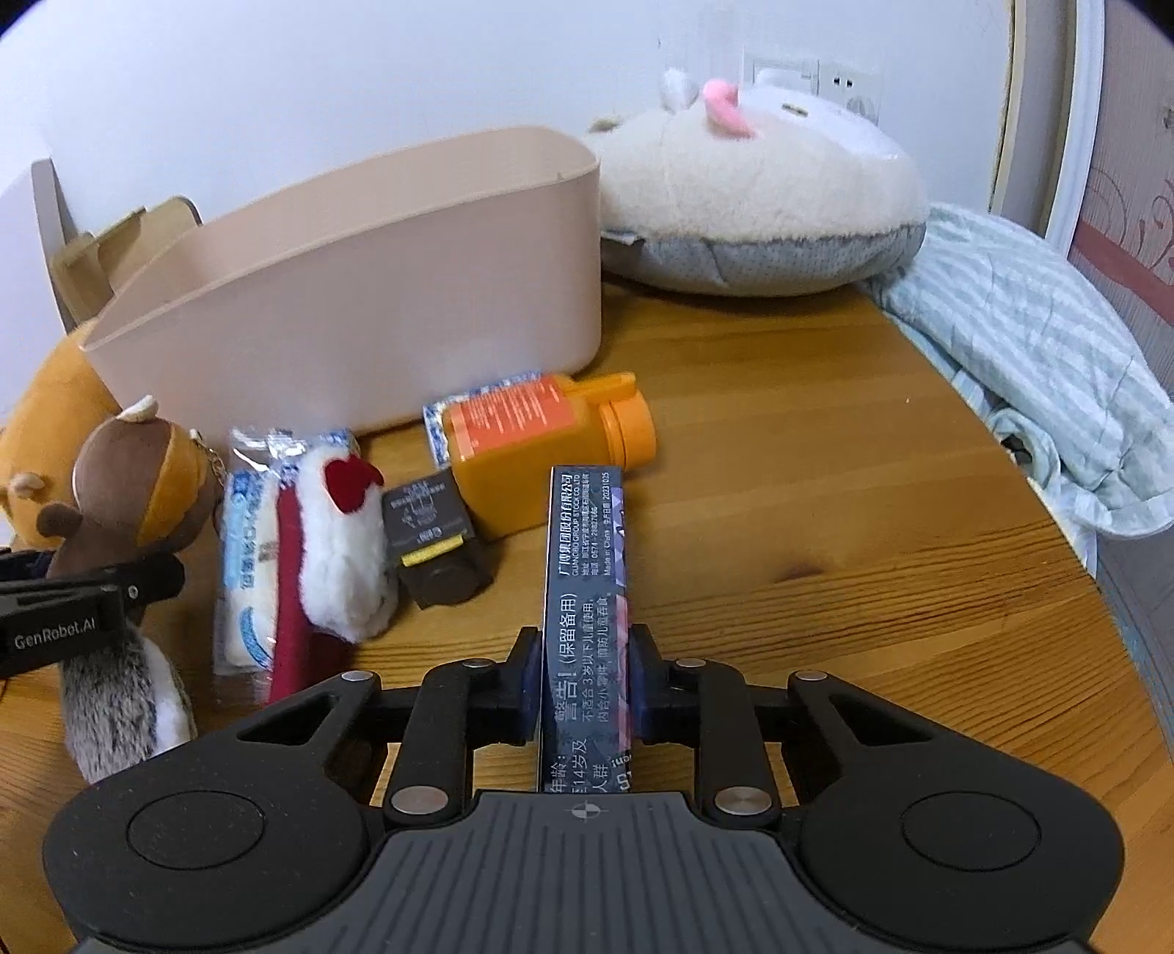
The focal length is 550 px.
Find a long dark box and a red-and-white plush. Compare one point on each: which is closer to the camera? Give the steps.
Long dark box: at (588, 580), depth ≈ 13.6 cm
Red-and-white plush: at (331, 558), depth ≈ 17.3 cm
Comparison: 13.6 < 17.3
Answer: long dark box
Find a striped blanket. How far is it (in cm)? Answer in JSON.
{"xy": [1028, 352], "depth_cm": 29.8}
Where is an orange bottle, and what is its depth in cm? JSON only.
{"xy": [544, 448], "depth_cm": 19.6}
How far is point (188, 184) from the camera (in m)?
0.39
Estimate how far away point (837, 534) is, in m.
0.21
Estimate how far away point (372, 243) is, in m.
0.19
